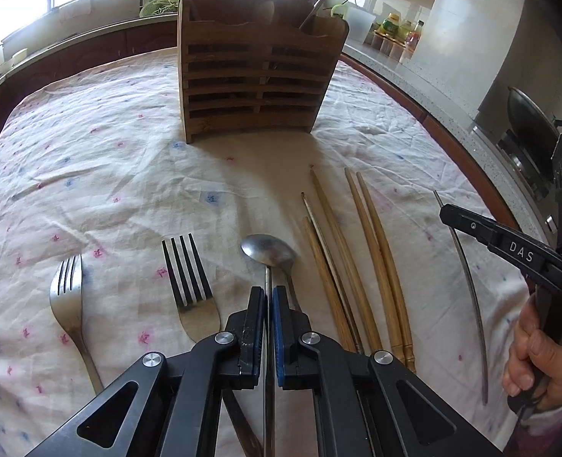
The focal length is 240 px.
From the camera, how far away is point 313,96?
21.3 centimetres

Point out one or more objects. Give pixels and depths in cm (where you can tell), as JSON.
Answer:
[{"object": "wok", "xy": [532, 124]}, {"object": "slatted wooden utensil holder", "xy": [257, 70], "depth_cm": 16.7}, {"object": "white dotted tablecloth", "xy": [124, 155], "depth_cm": 17.3}, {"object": "spoon", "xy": [265, 250], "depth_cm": 14.7}]

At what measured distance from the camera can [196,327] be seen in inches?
4.58

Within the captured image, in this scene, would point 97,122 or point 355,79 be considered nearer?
point 97,122

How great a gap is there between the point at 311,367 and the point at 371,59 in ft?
2.296

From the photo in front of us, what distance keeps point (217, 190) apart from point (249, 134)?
0.271 feet

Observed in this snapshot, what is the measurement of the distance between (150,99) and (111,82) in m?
0.131

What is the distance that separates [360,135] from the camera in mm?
275

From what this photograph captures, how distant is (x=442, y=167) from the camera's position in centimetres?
30.1

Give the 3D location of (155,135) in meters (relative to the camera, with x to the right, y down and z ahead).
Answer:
(-0.121, -0.092, 0.194)

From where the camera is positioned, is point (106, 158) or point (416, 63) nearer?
point (106, 158)

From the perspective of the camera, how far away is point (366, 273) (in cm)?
16.3

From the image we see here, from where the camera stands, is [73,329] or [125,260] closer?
[73,329]

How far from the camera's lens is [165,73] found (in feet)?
0.920

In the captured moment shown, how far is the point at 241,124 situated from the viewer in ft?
0.690

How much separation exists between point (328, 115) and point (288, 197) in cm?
17.4

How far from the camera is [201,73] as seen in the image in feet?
0.490

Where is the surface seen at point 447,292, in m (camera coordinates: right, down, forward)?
(0.154, 0.057, 0.171)
